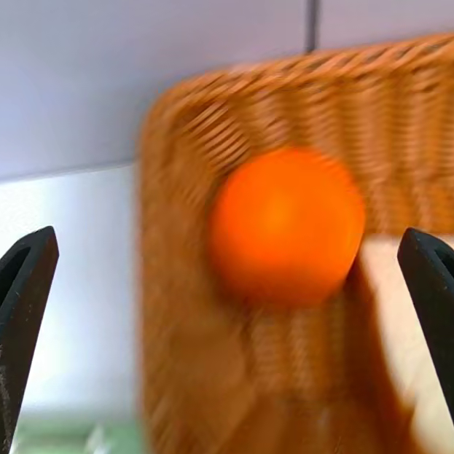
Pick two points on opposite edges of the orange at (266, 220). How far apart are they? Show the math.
Physical size ≈ 7.1 cm
Endpoints: (214, 204), (359, 249)
Size in pixels = sqrt((359 - 214)^2 + (249 - 204)^2) = 152 px
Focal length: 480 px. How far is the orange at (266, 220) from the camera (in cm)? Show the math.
Distance = focal length * physical size / size in pixels = 480 * 7.1 / 152 = 22.4 cm
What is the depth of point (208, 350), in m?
0.230
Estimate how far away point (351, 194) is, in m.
0.220
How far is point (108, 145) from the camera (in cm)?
31.2
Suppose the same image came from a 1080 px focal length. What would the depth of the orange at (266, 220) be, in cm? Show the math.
Distance = focal length * physical size / size in pixels = 1080 * 7.1 / 152 = 50.4 cm
